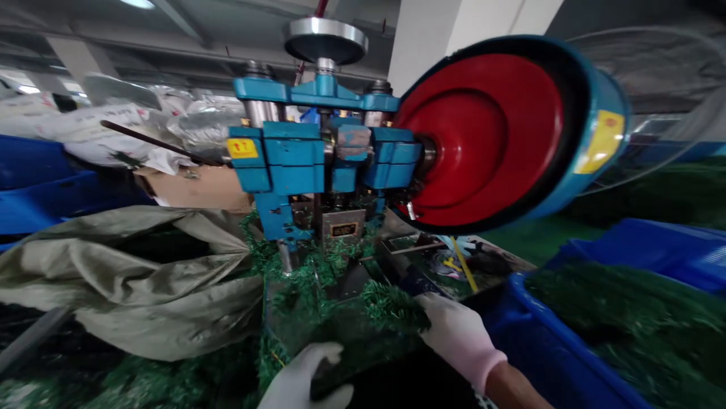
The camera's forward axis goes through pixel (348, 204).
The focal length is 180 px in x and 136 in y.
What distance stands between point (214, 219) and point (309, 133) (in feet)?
2.50

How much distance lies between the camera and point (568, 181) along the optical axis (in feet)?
0.56

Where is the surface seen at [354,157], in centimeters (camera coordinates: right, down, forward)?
(0.7, -7.5, 21.3)

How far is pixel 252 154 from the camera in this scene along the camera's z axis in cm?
16.8

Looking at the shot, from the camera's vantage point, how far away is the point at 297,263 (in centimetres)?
48.6

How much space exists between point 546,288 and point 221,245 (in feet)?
3.03

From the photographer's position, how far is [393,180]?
0.810 ft

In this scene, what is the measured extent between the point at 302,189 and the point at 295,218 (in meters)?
0.12

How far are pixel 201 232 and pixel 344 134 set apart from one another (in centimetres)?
69.8

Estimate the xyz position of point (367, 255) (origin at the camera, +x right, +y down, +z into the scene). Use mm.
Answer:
(62, 211, 562)

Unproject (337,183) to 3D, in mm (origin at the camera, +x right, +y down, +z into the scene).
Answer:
(-15, -40, 253)

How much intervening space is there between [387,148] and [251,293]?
0.81m

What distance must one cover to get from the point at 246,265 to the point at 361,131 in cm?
67.3

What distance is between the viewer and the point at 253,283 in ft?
2.10

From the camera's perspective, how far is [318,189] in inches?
8.66

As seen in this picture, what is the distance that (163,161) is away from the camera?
0.89m

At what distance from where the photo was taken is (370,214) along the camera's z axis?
35.0 cm

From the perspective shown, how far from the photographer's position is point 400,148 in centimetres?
21.8
